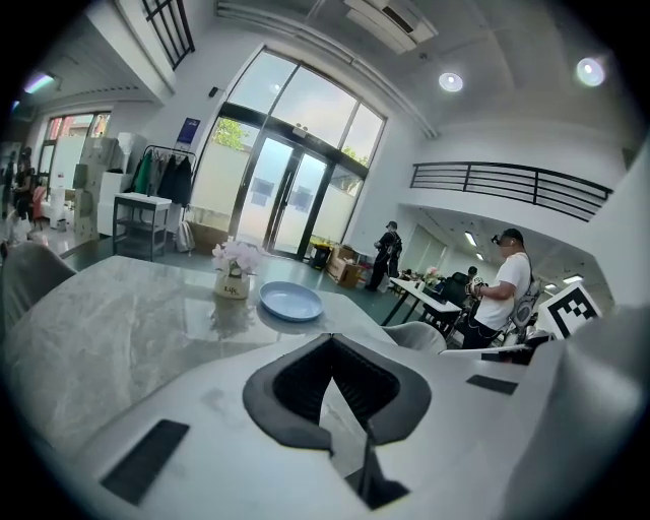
Which is further off, the white flower pot seen at 233,287 or the point at 281,215? -> the point at 281,215
Is the point at 390,264 less than 2m away from where the picture was taken? Write 1 for yes and 0 for no. -> 0
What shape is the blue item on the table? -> Round
How far is the white flower pot seen at 233,287 located from the point at 350,263? Round it. -> 2.8m
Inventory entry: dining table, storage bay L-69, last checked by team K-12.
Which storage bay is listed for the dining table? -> The dining table is listed in storage bay L-69.
How far off is the point at 411,329 from whoever took this picture? Round it. -> 0.7m
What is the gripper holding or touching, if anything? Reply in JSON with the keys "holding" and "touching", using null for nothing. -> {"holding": null, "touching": null}
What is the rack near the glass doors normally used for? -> Hanging clothes
